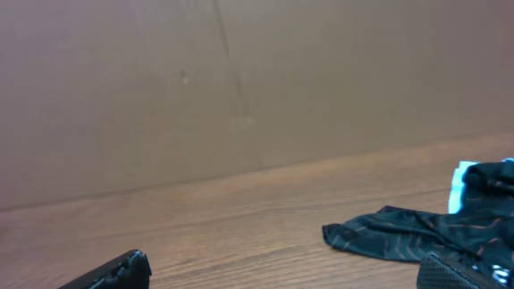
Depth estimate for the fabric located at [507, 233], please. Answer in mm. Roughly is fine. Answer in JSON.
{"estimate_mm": 333}
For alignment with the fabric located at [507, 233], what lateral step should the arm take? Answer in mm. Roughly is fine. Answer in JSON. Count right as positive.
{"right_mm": 258}
